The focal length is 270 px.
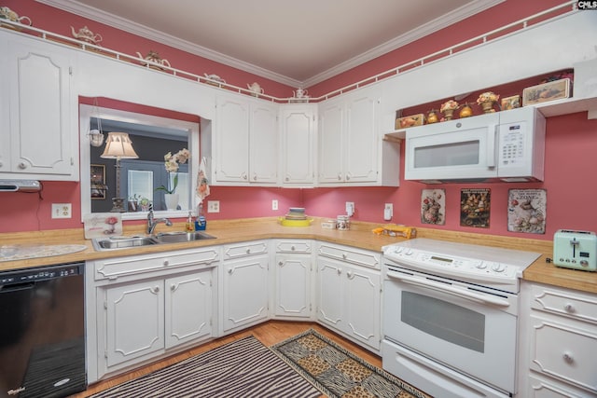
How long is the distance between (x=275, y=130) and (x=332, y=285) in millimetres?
1758

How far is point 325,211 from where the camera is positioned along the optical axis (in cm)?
340

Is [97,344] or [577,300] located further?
[97,344]

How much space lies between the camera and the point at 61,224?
2119 mm

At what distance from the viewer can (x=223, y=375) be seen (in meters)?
1.95

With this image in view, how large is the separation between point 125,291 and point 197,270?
1.66 feet

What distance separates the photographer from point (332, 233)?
8.78 ft

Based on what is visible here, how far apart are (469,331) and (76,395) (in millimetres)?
2478

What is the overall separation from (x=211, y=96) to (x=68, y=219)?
5.17ft

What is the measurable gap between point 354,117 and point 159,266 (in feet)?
6.98

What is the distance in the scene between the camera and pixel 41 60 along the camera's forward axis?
1.82 meters

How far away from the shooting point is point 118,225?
91.2 inches

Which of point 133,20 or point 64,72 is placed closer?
point 64,72

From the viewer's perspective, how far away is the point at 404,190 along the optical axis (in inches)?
101

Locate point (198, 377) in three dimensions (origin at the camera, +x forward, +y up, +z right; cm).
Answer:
(192, -127, -71)

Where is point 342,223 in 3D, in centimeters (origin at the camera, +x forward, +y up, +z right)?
(293, -26, 48)

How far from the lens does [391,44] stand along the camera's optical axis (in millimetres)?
2654

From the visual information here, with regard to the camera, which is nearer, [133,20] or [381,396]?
[381,396]

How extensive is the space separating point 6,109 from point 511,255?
333cm

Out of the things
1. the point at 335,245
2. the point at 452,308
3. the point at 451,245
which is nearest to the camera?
the point at 452,308

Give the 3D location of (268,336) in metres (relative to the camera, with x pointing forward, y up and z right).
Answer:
(2.48, -1.26, -0.28)

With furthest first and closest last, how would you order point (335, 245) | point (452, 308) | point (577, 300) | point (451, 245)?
point (335, 245) > point (451, 245) > point (452, 308) > point (577, 300)

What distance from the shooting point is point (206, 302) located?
7.49ft
